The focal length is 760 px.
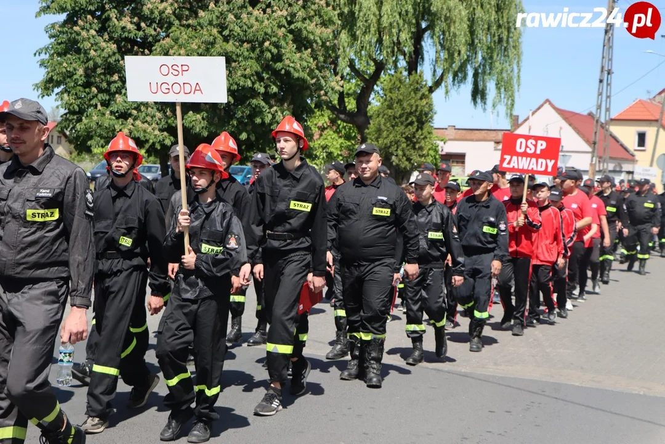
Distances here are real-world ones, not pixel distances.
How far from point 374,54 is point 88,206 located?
2441 centimetres

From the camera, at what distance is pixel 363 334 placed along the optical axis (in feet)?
23.6

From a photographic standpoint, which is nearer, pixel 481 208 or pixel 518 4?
pixel 481 208

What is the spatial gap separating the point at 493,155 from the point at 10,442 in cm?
7102

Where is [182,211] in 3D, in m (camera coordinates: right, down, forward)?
(-1.07, -0.08, 5.41)

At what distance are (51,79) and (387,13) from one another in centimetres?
1157

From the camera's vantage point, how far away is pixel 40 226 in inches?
167

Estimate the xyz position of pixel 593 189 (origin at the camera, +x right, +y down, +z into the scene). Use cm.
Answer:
(529, -67, 1537)

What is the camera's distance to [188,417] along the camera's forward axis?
5477mm

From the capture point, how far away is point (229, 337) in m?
8.81

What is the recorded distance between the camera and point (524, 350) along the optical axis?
927 cm

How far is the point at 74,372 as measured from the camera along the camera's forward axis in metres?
6.81

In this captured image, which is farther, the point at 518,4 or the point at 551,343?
the point at 518,4

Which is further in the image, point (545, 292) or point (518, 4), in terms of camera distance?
point (518, 4)

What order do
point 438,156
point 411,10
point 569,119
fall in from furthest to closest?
point 569,119 → point 438,156 → point 411,10

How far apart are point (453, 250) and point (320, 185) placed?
8.33ft

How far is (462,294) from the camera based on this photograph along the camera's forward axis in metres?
9.17

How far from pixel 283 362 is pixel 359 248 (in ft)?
4.68

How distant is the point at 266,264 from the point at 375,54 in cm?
2304

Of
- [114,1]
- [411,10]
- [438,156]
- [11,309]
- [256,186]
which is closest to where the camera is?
[11,309]

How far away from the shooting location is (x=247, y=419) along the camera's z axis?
19.5 ft

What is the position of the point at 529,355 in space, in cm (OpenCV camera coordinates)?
(234, 158, 898)

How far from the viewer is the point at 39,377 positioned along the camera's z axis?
164 inches
